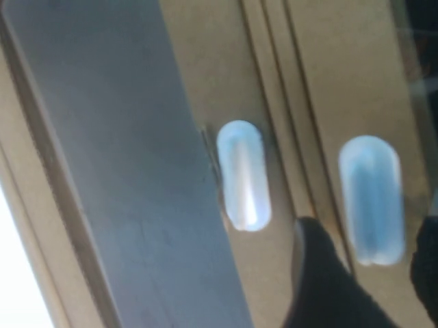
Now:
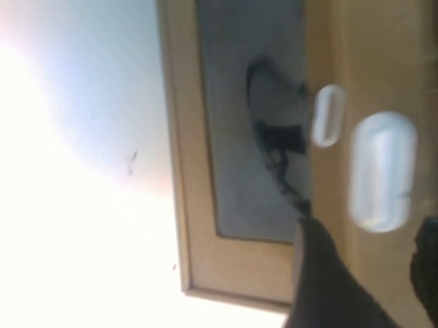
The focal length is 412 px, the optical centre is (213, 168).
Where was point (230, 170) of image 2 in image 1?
[122, 282]
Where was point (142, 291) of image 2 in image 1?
out of view
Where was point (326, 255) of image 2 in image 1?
on the gripper
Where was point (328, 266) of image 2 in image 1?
on the gripper
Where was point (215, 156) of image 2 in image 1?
[97, 263]
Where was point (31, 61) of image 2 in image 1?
out of view
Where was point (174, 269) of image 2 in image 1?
out of view
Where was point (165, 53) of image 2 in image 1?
out of view
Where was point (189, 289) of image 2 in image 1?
out of view
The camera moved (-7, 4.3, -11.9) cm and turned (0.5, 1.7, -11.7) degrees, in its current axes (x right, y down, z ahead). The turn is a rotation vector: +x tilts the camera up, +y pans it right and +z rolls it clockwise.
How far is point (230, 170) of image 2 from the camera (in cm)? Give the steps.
In image 1: (122, 282)
Lens distortion: small
Corrected for the turn = (122, 282) rotated by (-0.5, -1.7, 11.7) degrees = (87, 264)
Parallax in x = 87 − 230 = -143 px
Pixels from centre = 87 − 213 = -126 px
Depth = (focal length × move right − pixels from centre × move ahead) / parallax = (412 × (-7) − (-126) × (-11.9)) / (-143) = (-2884 − 1499.4) / (-143) = -4383.4 / (-143) = 30.7 cm
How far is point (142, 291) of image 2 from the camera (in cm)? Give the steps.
In image 1: out of view, so can't triangulate
Depth by eye ≈ 28.7 cm
